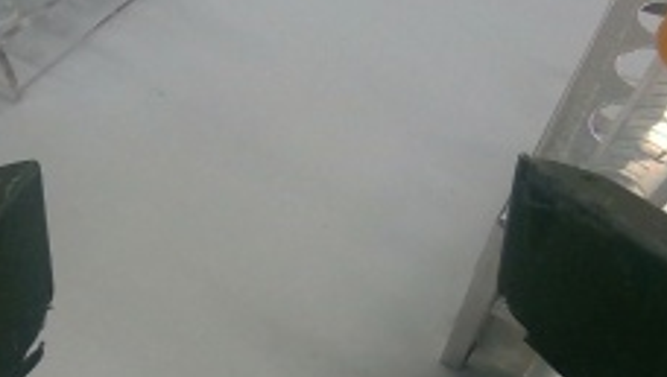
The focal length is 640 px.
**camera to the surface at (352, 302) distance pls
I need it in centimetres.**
I'd say 21.0 centimetres.

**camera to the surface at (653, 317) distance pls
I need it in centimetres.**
I'd say 7.8 centimetres.

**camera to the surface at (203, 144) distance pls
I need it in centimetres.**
I'd say 25.1 centimetres.

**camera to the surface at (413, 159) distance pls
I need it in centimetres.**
I'd say 25.2 centimetres.

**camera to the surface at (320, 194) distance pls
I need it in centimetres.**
I'd say 23.8 centimetres.

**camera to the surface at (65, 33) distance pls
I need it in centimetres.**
I'd say 27.8 centimetres.

